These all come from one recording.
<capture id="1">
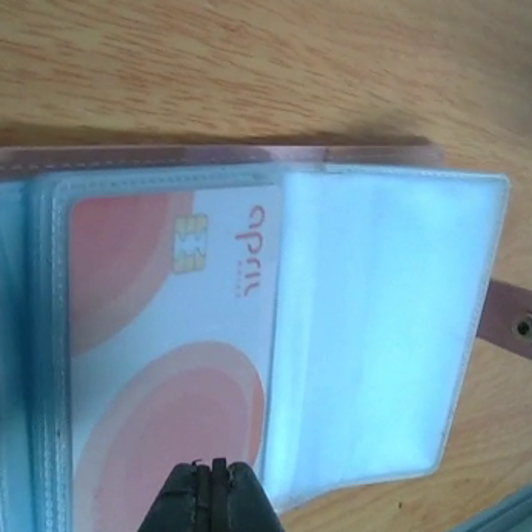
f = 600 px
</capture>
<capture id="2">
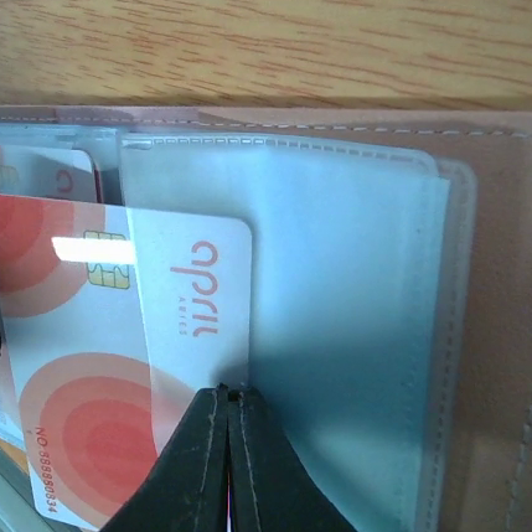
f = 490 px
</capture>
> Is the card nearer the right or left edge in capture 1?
left
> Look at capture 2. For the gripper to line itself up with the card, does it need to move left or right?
left
